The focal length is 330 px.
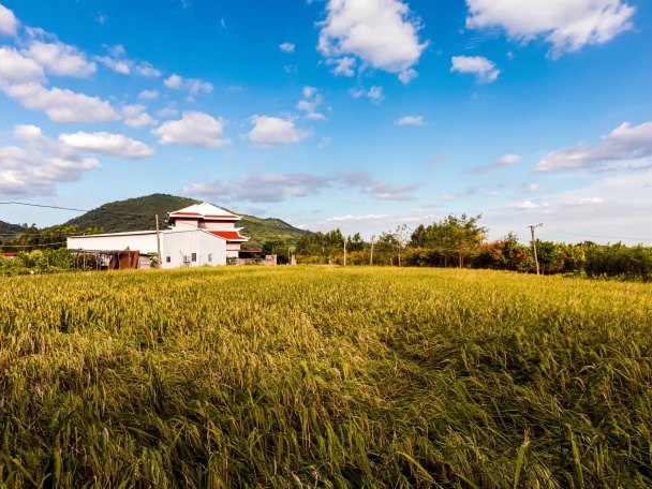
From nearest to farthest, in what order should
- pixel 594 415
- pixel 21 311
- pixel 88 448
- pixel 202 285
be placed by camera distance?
pixel 88 448, pixel 594 415, pixel 21 311, pixel 202 285

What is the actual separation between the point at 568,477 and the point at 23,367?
13.2 feet

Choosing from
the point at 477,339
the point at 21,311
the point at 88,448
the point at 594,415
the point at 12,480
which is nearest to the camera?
the point at 12,480

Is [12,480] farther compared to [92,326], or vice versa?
[92,326]

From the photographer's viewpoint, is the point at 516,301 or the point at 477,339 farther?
the point at 516,301

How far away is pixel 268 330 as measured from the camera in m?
4.16

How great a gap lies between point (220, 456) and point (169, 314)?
4195 millimetres

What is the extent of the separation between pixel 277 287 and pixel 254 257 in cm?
4815

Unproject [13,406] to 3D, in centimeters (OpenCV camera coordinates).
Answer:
(-199, 104, 217)

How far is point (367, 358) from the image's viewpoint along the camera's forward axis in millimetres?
3139

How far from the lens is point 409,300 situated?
245 inches

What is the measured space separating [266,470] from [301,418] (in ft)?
1.28

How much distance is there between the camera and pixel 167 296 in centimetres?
718

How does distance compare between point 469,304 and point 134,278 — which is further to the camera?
point 134,278

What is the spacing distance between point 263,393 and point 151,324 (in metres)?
3.14

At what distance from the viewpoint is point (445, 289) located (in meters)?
8.35

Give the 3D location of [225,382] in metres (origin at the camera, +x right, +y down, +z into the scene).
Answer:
(-0.77, 1.07, 2.56)

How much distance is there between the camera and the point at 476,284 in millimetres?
9594

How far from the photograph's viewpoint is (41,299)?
6246mm

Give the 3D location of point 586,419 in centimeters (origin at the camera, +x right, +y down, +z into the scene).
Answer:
(155, 104, 186)

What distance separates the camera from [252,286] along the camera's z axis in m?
9.21

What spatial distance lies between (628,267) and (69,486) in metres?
20.4

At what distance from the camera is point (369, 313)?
5.13 meters
